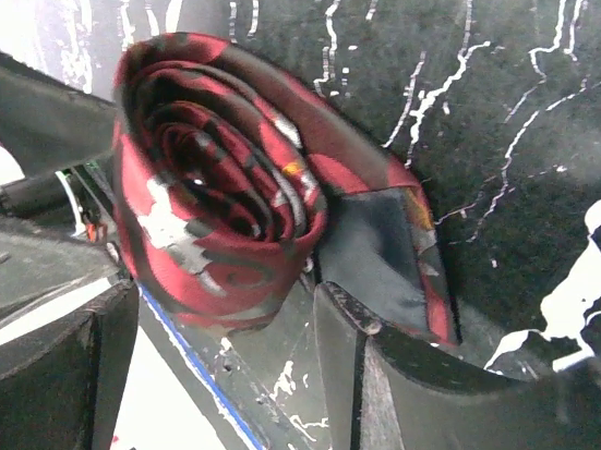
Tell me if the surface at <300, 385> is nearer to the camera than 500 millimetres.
Yep.
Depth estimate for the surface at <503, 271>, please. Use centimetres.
The surface at <503, 271> sits about 14.3 centimetres away.
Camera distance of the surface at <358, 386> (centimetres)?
Looks like 9.1 centimetres.
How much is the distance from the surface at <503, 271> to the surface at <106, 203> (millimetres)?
Roughly 326 millimetres in a straight line.
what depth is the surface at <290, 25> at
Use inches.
Roughly 6.6 inches from the viewpoint.
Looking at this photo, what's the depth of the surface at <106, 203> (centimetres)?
The depth is 38.0 centimetres.
